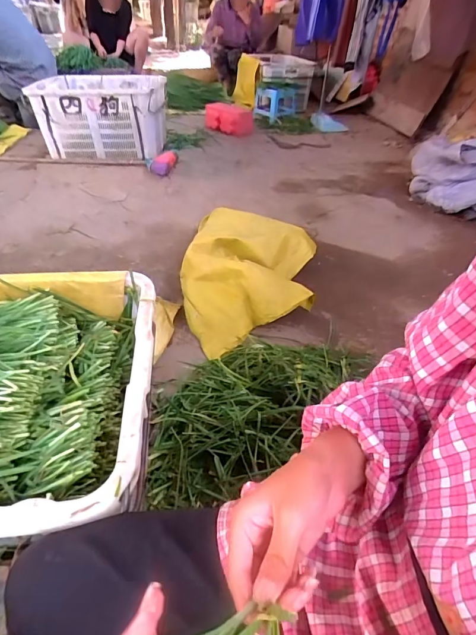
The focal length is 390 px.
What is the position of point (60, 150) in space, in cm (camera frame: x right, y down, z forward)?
(-92.5, -86.9, 201.3)

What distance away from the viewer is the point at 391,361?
0.362 m

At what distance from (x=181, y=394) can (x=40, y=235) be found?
1035 millimetres

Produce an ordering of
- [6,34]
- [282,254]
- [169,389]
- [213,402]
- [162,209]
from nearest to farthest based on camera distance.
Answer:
1. [213,402]
2. [169,389]
3. [282,254]
4. [162,209]
5. [6,34]

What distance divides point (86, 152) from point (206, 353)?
1490 millimetres

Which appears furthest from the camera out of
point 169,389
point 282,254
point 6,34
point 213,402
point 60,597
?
point 6,34

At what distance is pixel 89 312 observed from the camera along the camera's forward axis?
2.572 feet

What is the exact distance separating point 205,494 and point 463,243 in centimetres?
149.5

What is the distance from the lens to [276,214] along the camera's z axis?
180.4 cm

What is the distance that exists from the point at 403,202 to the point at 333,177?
15.24 inches

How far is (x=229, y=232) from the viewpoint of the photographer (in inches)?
50.86

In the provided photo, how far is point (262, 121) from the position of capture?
101.43 inches

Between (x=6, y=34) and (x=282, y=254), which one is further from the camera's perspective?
(x=6, y=34)

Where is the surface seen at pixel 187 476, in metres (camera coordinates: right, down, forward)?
(-0.107, 0.333, 0.812)

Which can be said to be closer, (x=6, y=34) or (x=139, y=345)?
(x=139, y=345)

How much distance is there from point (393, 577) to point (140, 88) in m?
2.188

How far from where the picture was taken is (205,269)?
1.189 m

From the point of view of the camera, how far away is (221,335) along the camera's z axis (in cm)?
111.7

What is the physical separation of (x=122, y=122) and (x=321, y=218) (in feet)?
3.467

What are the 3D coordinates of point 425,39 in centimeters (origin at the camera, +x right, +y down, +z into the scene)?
(90.4, -134.2, 186.6)

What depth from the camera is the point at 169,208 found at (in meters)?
1.740

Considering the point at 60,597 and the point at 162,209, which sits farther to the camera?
the point at 162,209

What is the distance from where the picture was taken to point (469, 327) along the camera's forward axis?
0.264 m
